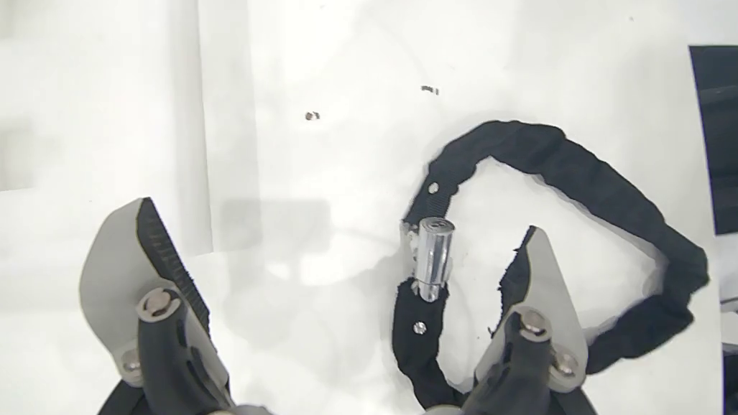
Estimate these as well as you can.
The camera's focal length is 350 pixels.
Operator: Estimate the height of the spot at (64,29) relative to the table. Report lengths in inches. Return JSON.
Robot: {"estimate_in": 1.1}
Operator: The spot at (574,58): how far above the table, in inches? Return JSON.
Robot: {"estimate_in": 0.0}
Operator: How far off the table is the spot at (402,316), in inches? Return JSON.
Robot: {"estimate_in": 0.7}
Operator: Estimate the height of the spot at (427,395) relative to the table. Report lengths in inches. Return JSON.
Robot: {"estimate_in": 1.0}
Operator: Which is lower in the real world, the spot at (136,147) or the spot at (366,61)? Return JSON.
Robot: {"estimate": "spot at (366,61)"}
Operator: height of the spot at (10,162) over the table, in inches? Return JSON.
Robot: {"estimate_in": 1.1}
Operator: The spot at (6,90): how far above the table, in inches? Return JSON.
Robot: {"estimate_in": 1.1}
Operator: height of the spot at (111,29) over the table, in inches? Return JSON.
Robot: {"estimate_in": 1.1}
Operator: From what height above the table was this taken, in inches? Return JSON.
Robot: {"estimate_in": 8.8}
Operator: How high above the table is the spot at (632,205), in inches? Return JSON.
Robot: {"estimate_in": 0.6}
